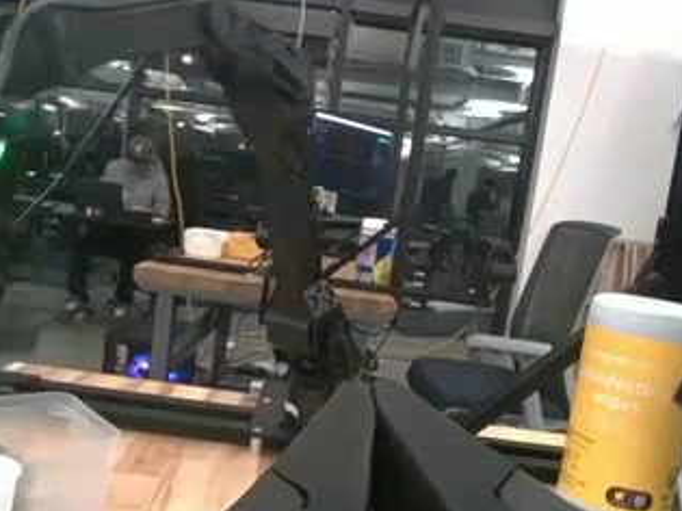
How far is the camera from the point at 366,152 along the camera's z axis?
2.825 metres

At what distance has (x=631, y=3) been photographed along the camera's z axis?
3824 mm

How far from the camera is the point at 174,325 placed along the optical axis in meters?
2.052

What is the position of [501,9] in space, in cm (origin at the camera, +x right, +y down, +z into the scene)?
(86.7, -133.4, 391.3)

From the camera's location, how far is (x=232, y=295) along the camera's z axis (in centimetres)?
194.1

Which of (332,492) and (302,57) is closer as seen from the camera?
(332,492)

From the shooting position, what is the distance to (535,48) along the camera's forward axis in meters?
3.930

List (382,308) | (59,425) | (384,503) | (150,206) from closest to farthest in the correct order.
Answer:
1. (384,503)
2. (59,425)
3. (382,308)
4. (150,206)

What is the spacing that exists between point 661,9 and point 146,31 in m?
3.921

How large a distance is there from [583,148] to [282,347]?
3483 mm

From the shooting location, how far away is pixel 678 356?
2.056 ft

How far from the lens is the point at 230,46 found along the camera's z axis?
1.953 feet

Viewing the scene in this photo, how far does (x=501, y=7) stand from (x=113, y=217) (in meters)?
2.371

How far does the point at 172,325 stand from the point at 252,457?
1.373 meters

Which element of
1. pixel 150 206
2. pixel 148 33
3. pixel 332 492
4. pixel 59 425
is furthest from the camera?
pixel 150 206

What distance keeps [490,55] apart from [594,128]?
69.2 centimetres

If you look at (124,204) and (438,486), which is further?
(124,204)

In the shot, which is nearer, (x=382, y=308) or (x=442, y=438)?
(x=442, y=438)

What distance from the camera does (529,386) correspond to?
2.502ft

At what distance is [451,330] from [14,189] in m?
1.939

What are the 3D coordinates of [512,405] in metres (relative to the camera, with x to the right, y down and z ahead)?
(0.187, 0.166, 0.769)

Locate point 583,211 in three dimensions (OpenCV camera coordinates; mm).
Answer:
(1312, -236, 3875)

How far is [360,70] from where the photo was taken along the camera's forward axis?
12.374 ft
